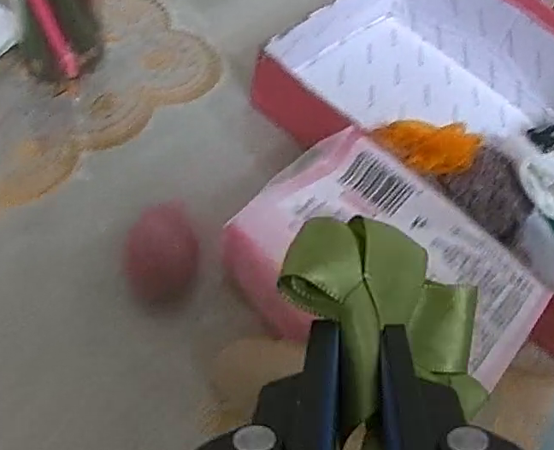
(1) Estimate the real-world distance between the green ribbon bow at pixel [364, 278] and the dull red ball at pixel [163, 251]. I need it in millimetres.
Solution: Approximately 139 mm.
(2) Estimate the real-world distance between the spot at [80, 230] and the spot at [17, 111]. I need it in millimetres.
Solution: Approximately 102 mm.
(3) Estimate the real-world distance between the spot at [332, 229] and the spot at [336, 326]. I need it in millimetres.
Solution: Approximately 26 mm.
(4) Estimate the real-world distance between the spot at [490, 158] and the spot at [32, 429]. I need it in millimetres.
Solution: Approximately 291 mm.
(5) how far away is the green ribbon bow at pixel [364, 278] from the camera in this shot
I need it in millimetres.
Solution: 124 mm, roughly.
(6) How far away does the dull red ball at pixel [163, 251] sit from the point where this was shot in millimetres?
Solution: Estimated at 242 mm.
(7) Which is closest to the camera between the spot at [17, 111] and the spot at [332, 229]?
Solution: The spot at [332, 229] is closer.
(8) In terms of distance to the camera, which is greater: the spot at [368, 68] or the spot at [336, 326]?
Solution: It's the spot at [368, 68].
